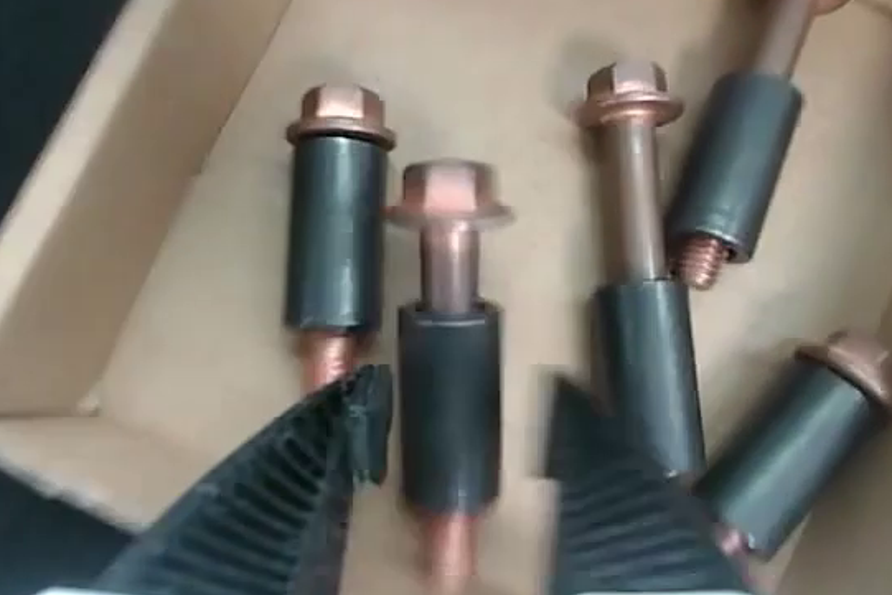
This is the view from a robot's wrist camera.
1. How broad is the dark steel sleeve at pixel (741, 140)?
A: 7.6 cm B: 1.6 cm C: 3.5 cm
B
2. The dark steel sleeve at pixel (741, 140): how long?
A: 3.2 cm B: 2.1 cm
A
